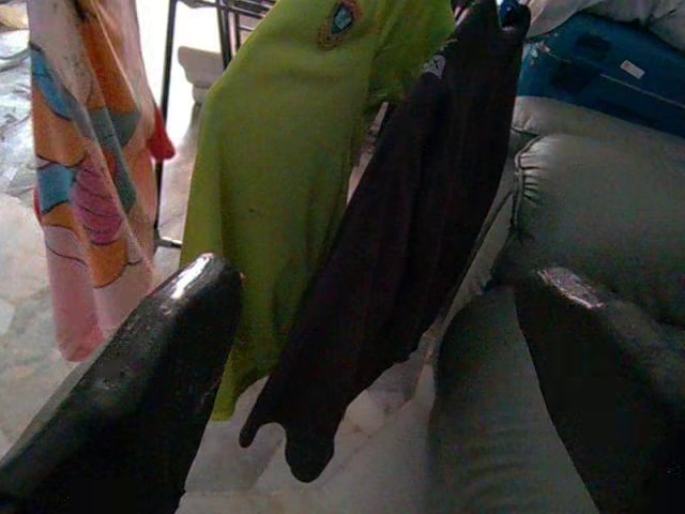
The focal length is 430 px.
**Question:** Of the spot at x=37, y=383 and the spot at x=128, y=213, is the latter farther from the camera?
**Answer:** No.

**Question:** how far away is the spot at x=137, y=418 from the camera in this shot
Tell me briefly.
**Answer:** It's roughly 2.4 in from the lens.

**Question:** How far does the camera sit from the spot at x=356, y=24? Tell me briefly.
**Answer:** Roughly 12.9 in.

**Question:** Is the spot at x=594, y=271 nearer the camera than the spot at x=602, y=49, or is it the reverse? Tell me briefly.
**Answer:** The spot at x=594, y=271 is nearer the lens.

